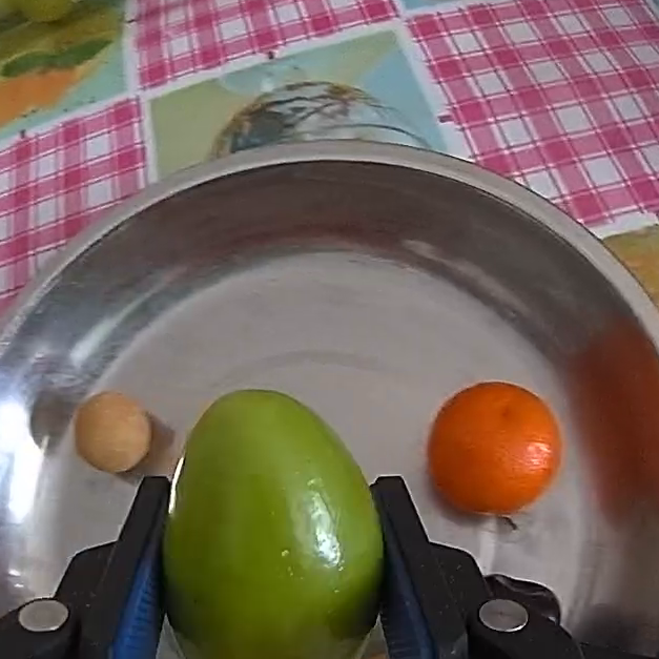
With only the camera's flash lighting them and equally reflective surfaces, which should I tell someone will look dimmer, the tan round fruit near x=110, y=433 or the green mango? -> the tan round fruit
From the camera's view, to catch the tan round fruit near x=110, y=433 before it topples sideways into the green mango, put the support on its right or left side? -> right
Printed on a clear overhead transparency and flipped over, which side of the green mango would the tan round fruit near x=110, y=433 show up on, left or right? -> right
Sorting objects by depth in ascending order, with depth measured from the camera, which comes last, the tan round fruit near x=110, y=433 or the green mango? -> the tan round fruit
